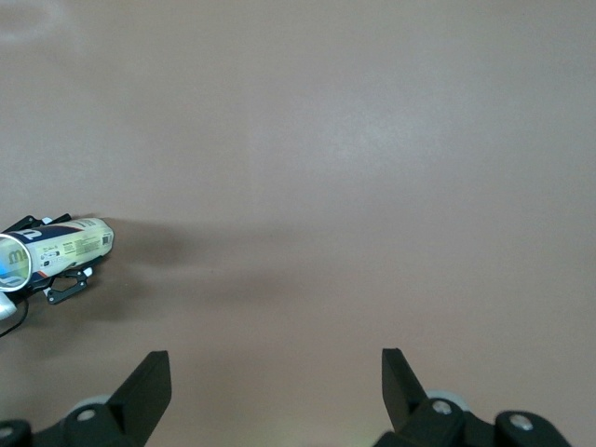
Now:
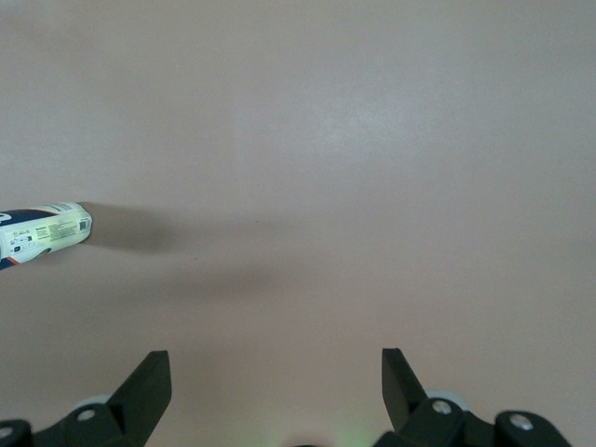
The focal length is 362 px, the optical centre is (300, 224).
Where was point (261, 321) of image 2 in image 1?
[274, 332]
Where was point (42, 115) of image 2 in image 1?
[69, 136]
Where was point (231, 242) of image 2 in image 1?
[245, 255]
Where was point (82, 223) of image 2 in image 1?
[105, 238]
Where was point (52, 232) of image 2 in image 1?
[78, 247]
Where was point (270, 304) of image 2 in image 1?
[283, 315]
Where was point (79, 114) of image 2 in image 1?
[103, 134]
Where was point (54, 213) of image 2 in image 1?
[79, 229]
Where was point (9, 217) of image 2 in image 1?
[40, 233]
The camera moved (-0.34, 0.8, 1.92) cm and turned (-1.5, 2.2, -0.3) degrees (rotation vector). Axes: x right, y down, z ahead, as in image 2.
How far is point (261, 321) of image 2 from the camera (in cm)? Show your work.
Match in image 1: (274, 332)
Lens distortion: small
With the camera's turn undone = (274, 332) rotated by (1.5, -2.2, 0.3) degrees = (260, 322)
Shift in x = 260 − 261 = -1 px, too small to triangulate
Depth ≈ 66.0 cm
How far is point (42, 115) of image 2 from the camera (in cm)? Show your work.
Match in image 1: (69, 136)
Lens distortion: small
With the camera's turn undone = (69, 136) rotated by (1.5, -2.2, 0.3) degrees = (48, 122)
Shift in y = 122 − 115 = 7 px, too small to triangulate
Depth ≈ 60.1 cm
